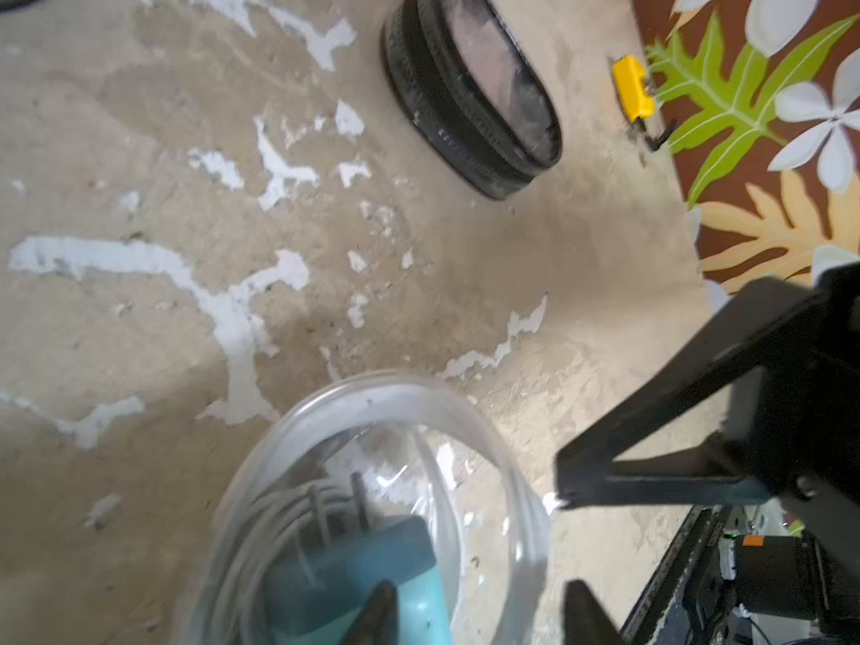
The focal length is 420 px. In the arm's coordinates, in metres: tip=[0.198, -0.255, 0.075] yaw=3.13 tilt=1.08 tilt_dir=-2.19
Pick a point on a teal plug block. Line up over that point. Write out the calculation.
Teal plug block: at (316, 616)
Spot straight below the gripper: (481, 606)
Error right in the picture ≈ -0.020 m
Error up in the picture ≈ -0.003 m
Picture right, in the arm's axes = (cos(yaw), sin(yaw)) = (cos(3.13), sin(3.13)) = (-1.000, 0.012)
Picture up, in the arm's axes = (-sin(yaw), cos(yaw)) = (-0.012, -1.000)
Move = error right × picture right + error up × picture up = -0.020 × (-1.000, 0.012) + (-0.003) × (-0.012, -1.000) = (0.020, 0.003) m
Goal = tip + move = (0.198, -0.255) + (0.020, 0.003) = (0.218, -0.252) m
Distance to move = √(0.020² + 0.003²) = 0.02022 m
Lined up before moving (within 0.02 m)? 0.02022 ≥ 0.02, so no
